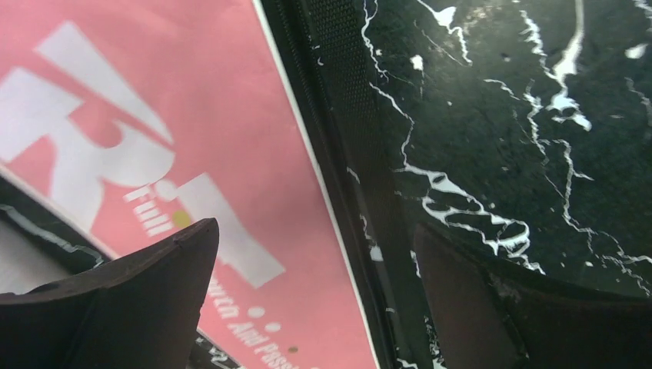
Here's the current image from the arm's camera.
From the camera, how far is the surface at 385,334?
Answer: 27.2 centimetres
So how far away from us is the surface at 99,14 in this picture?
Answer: 14.1 centimetres
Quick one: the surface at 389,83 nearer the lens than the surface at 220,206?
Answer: yes
